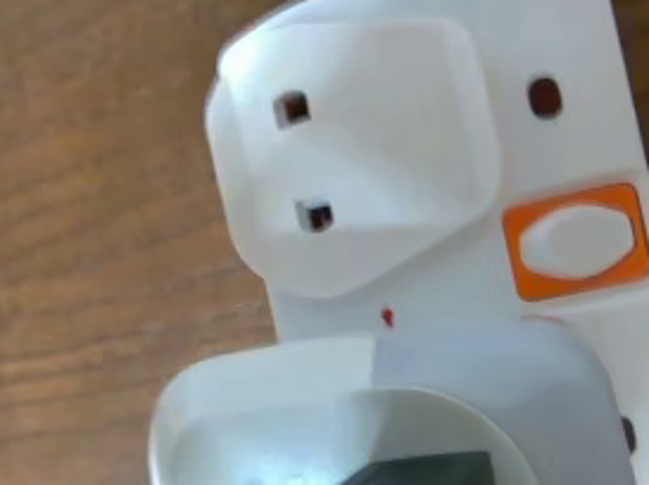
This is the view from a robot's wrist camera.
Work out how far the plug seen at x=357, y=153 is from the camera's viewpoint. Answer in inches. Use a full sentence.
Seen from the camera, the plug seen at x=357, y=153 lies at a depth of 5.0 in.
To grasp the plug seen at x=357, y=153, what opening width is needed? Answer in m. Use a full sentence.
A gripper closing on the plug seen at x=357, y=153 needs an opening of about 0.046 m.
